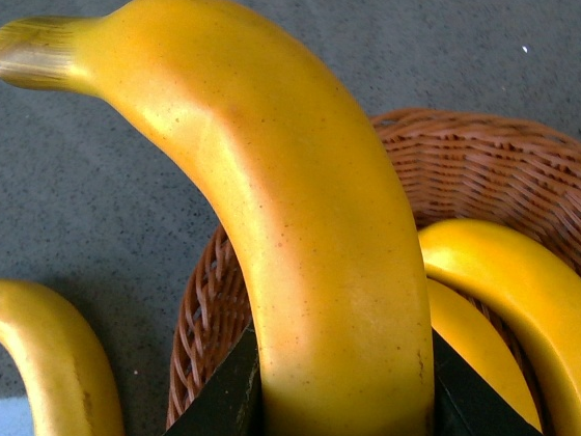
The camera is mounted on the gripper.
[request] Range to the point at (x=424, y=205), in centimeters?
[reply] Close to 23.6 centimeters.
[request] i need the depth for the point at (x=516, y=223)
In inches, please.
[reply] Maybe 8.6 inches.
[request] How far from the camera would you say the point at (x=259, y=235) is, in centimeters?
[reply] That's 7.2 centimeters.
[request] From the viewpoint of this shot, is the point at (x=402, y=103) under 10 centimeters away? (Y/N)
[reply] N.
